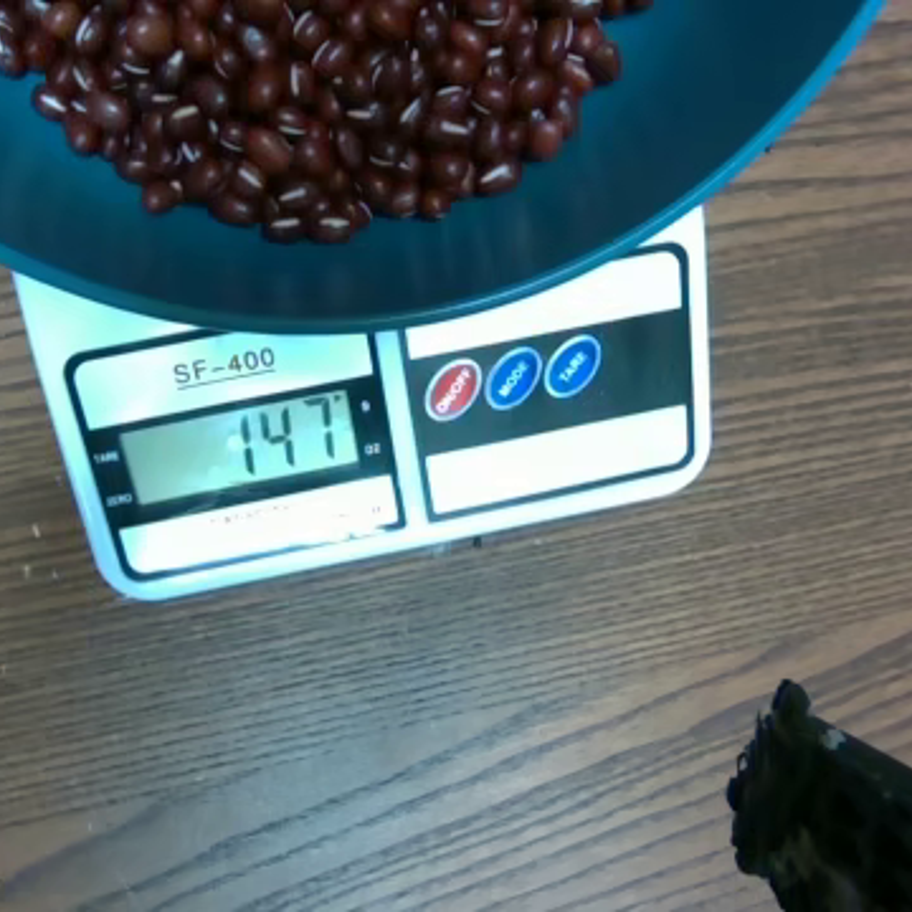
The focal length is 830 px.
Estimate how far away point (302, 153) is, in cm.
14.0
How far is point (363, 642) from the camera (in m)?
0.22
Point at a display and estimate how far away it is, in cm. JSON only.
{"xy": [282, 439], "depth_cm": 19.0}
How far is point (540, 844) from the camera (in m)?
0.24
